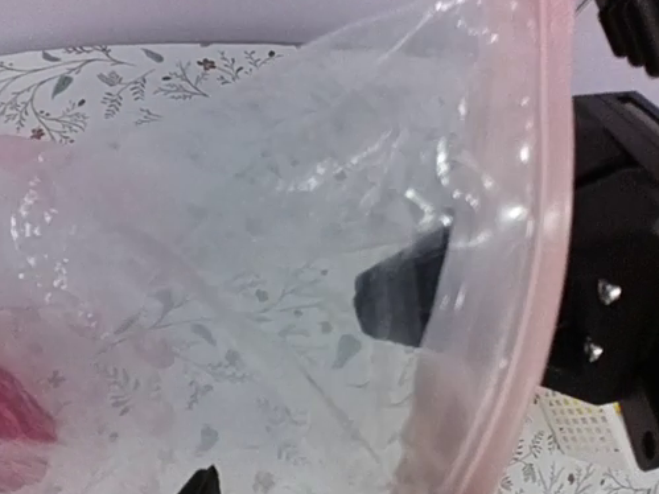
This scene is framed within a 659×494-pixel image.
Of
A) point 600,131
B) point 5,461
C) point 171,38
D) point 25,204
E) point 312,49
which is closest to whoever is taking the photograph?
point 600,131

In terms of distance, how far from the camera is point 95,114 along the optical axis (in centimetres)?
35.6

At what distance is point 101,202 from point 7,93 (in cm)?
16.0

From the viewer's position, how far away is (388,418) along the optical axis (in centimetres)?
33.6

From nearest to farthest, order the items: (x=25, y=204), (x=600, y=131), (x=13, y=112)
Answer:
(x=600, y=131)
(x=25, y=204)
(x=13, y=112)

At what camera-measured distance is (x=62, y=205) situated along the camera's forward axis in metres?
0.312

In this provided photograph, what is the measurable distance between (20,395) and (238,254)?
19.9 centimetres

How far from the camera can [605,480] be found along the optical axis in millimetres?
396

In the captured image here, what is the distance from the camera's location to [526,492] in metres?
0.353

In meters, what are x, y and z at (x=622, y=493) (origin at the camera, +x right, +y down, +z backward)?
(0.349, 0.284, -0.398)

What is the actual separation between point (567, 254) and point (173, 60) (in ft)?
1.431

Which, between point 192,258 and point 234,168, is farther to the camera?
point 234,168

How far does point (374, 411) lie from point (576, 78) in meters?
0.605

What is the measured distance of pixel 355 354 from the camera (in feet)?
1.152

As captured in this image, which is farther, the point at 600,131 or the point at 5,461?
the point at 5,461

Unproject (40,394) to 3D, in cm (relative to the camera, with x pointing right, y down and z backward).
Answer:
(-19.3, 9.8, -24.7)

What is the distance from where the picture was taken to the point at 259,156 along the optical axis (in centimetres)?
40.1

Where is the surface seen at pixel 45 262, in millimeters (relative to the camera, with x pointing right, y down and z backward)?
(-212, 10, -291)

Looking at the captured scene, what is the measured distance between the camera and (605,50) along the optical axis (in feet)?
1.836

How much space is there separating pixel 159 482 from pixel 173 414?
4.9cm

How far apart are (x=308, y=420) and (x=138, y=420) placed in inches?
4.82

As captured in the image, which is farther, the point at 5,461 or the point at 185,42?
the point at 185,42

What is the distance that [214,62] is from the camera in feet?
1.425
